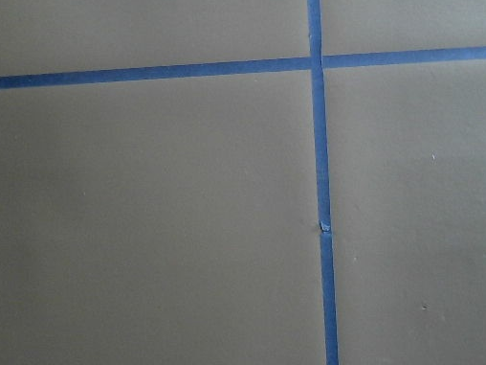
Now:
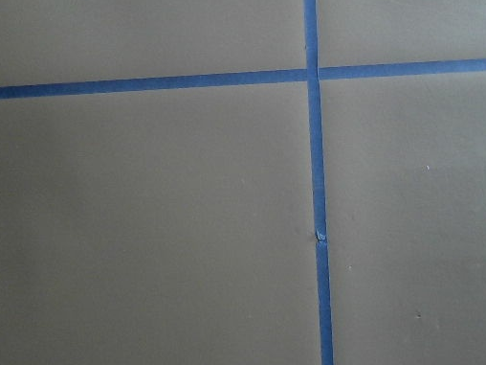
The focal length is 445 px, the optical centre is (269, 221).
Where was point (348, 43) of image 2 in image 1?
[352, 31]
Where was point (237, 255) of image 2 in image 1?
[240, 246]
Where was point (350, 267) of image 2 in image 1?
[355, 258]
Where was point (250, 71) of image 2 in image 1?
[252, 59]
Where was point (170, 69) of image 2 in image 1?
[171, 58]
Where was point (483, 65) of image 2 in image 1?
out of view
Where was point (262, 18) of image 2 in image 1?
[265, 5]
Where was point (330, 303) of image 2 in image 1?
[335, 294]
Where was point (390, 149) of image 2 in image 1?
[395, 139]
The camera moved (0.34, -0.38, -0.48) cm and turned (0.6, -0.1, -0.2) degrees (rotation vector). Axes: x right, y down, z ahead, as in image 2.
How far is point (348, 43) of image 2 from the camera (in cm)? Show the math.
Match in image 1: (352, 31)
Lens distortion: small
Corrected for the turn = (352, 31) rotated by (-0.6, 0.1, 0.2) degrees = (353, 37)
Shift in y = 37 − 43 = -6 px, too small to triangulate
Depth by eye ≈ 36.4 cm
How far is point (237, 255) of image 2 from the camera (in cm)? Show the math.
Match in image 1: (240, 246)
Lens distortion: small
Corrected for the turn = (240, 246) rotated by (-0.6, 0.1, 0.2) degrees = (241, 251)
Shift in x = 241 − 237 = 4 px, too small to triangulate
Depth by eye ≈ 37.1 cm
